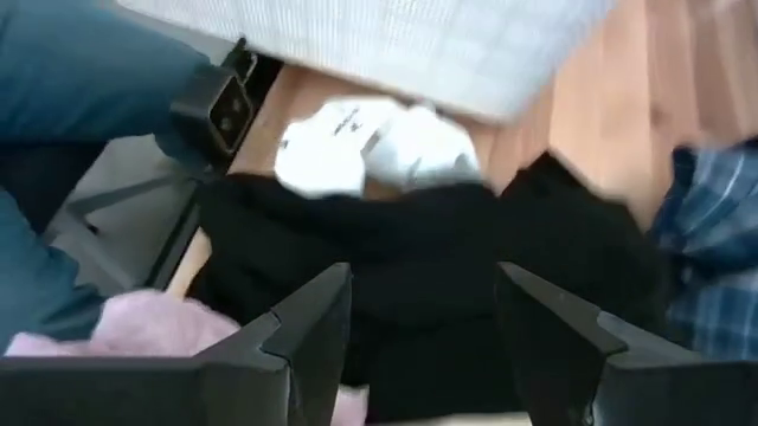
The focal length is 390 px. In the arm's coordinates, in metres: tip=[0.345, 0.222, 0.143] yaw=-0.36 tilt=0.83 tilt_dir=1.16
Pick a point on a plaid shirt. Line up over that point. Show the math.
Plaid shirt: pixel (704, 231)
Going straight down, the gripper lands at: (393, 337)
Error right in the image ≈ 0.199 m
Error up in the image ≈ 0.066 m
Image right, in the arm's axes = (cos(yaw), sin(yaw)) = (cos(-0.36), sin(-0.36)) = (0.936, -0.352)
Image up, in the arm's axes = (-sin(yaw), cos(yaw)) = (0.352, 0.936)
Move = error right × image right + error up × image up = 0.199 × (0.936, -0.352) + 0.066 × (0.352, 0.936) = (0.209, -0.008) m
Goal = tip + move = (0.345, 0.222) + (0.209, -0.008) = (0.554, 0.214) m
Length of the move = √(0.209² + (-0.008)²) = 0.209 m
Lined up before moving (within 0.02 m)? 0.209 ≥ 0.02, so no
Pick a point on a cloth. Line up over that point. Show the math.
Cloth: pixel (422, 241)
Going straight down, the gripper lands at: (393, 337)
Error right in the image ≈ 0.015 m
Error up in the image ≈ 0.045 m
Image right, in the arm's axes = (cos(yaw), sin(yaw)) = (cos(-0.36), sin(-0.36)) = (0.936, -0.352)
Image up, in the arm's axes = (-sin(yaw), cos(yaw)) = (0.352, 0.936)
Move = error right × image right + error up × image up = 0.015 × (0.936, -0.352) + 0.045 × (0.352, 0.936) = (0.030, 0.037) m
Goal = tip + move = (0.345, 0.222) + (0.030, 0.037) = (0.375, 0.259) m
Length of the move = √(0.030² + 0.037²) = 0.048 m
Lined up before moving (within 0.02 m)? 0.048 ≥ 0.02, so no
